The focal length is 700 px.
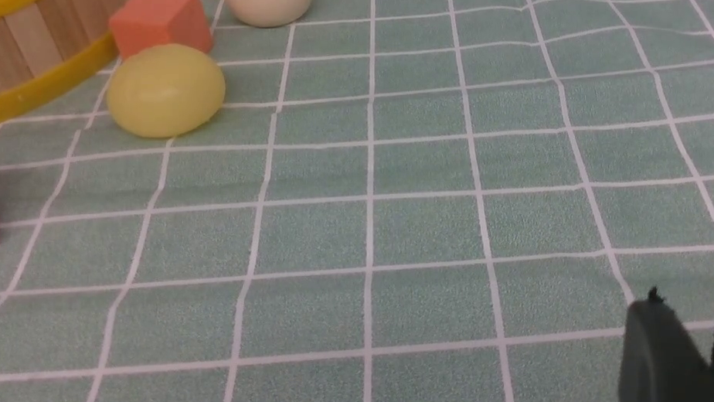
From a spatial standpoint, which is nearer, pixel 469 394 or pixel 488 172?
pixel 469 394

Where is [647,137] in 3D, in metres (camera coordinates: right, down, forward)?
(0.135, -0.030, 0.317)

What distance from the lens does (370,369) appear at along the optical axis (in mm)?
255

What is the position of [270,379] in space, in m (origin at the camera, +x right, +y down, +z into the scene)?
(-0.031, 0.064, 0.259)

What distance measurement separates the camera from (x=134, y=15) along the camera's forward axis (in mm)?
376

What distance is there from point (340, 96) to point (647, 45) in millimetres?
168

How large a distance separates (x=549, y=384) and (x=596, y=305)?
38 mm

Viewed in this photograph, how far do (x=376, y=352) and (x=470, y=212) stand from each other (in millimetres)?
78

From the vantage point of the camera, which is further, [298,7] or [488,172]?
[298,7]

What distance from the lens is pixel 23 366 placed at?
0.28 meters

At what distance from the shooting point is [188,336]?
0.914ft

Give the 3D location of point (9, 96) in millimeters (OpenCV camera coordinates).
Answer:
(-179, -55, 381)

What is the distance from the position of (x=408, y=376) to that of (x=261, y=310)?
0.219ft

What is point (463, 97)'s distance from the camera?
1.172ft

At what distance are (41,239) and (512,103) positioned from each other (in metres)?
0.23

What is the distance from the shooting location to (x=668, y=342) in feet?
0.30

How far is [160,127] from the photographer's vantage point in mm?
351

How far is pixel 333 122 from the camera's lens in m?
0.36

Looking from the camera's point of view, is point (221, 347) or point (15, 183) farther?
point (15, 183)

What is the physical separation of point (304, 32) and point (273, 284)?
0.19 meters

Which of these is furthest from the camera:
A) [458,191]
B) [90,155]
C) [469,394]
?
[90,155]

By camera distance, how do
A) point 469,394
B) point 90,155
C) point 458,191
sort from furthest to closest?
1. point 90,155
2. point 458,191
3. point 469,394

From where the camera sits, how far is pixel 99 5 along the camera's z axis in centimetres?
40.1
